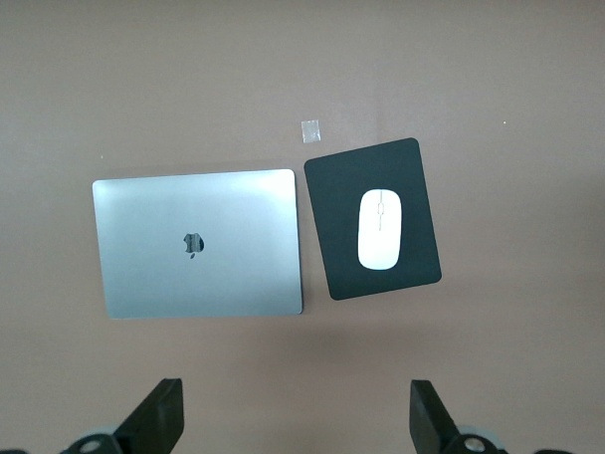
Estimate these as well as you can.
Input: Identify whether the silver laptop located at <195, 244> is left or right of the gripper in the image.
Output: left
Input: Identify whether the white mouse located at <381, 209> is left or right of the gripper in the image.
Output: right
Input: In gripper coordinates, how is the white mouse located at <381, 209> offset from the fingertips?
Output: right: 0.094 m, up: 0.076 m, forward: 0.388 m
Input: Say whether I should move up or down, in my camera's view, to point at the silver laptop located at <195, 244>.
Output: up
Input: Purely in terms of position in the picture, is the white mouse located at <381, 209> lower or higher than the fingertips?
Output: higher
